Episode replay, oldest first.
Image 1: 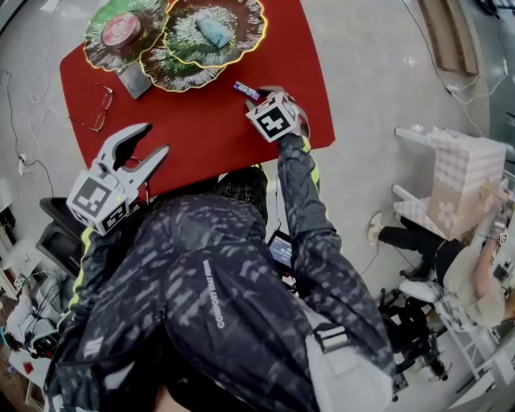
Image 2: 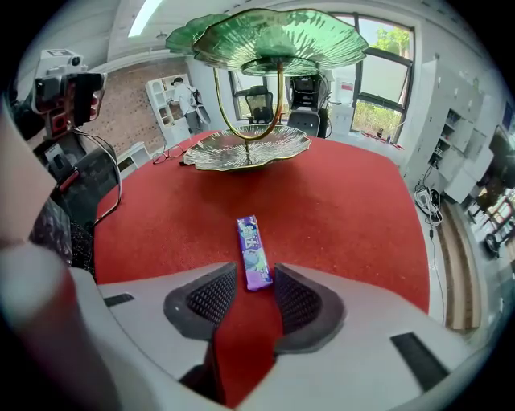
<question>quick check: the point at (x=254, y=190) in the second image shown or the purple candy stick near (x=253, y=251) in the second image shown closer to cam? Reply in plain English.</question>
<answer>When the point at (x=254, y=190) in the second image shown and the purple candy stick near (x=253, y=251) in the second image shown are compared by distance to the camera, the closer is the purple candy stick near (x=253, y=251) in the second image shown.</answer>
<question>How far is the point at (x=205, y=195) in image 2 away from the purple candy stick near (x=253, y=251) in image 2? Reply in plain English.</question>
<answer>A string stretched from the point at (x=205, y=195) in image 2 to the purple candy stick near (x=253, y=251) in image 2 would measure 13.0 centimeters.</answer>
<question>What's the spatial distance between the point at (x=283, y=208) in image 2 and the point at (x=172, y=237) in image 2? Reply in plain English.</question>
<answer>The straight-line distance between the point at (x=283, y=208) in image 2 and the point at (x=172, y=237) in image 2 is 15.5 centimeters.</answer>
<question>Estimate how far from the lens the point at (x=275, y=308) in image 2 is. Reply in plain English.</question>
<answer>The point at (x=275, y=308) in image 2 sits 8.2 centimeters from the camera.</answer>
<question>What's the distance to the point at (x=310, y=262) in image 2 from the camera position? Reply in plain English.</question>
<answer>The distance between the lens and the point at (x=310, y=262) in image 2 is 10.6 centimeters.</answer>
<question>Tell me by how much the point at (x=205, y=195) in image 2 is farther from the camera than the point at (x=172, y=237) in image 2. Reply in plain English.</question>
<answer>Seen from the camera, the point at (x=205, y=195) in image 2 lies further off than the point at (x=172, y=237) in image 2 by about 5.2 centimeters.</answer>
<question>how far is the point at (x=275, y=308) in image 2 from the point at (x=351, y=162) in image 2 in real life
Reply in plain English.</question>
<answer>The segment joining the point at (x=351, y=162) in image 2 and the point at (x=275, y=308) in image 2 has a length of 29.9 centimeters.</answer>
